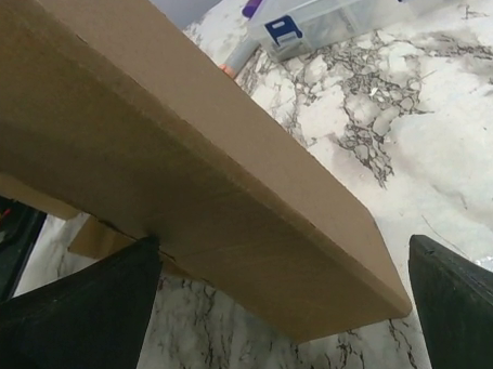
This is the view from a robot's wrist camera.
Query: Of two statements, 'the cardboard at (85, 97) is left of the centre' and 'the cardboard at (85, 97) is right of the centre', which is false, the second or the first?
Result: the second
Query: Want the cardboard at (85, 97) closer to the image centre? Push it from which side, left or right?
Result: left
